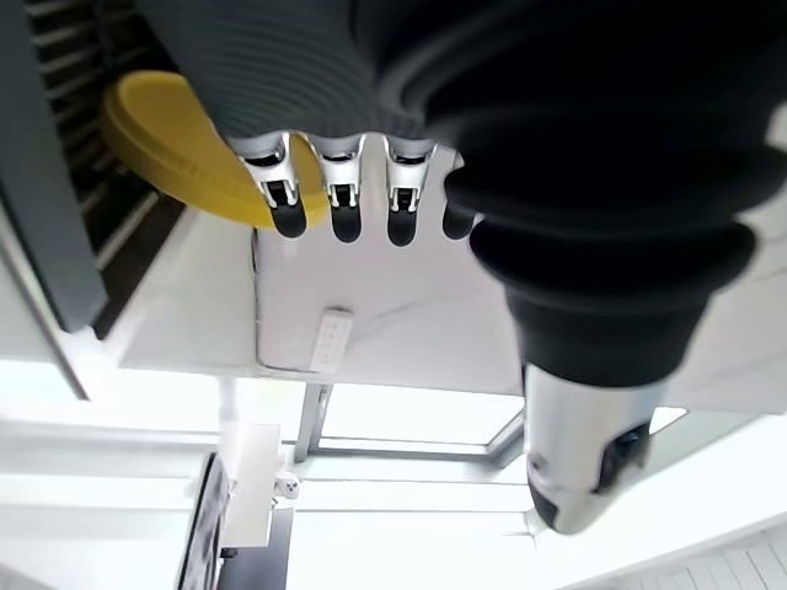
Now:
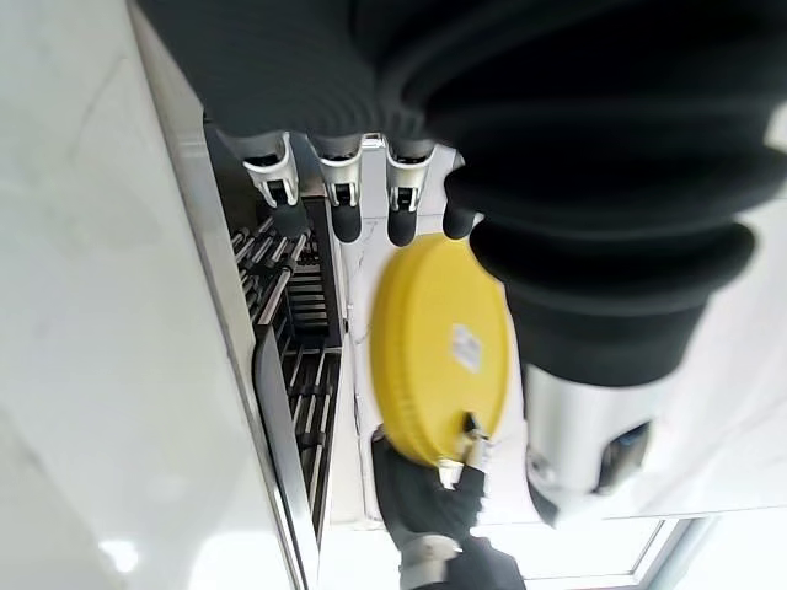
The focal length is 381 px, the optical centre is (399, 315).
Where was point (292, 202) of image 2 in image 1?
on the gripper
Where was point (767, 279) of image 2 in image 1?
hidden
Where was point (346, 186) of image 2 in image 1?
on the gripper
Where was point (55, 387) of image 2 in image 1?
out of view
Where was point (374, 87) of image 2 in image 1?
on the gripper
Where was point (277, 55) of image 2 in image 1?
on the gripper
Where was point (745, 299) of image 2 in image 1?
hidden
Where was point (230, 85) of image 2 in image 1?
on the gripper
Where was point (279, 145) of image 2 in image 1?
on the gripper
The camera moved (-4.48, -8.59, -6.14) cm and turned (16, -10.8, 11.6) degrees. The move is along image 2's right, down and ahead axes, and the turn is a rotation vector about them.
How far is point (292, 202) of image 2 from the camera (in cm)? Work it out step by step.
Match in image 1: it moves with the camera, so can't triangulate
Depth by eye ≈ 15.3 cm
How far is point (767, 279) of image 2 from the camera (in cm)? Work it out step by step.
Match in image 1: hidden, so can't triangulate
Depth by eye ≈ 71.7 cm
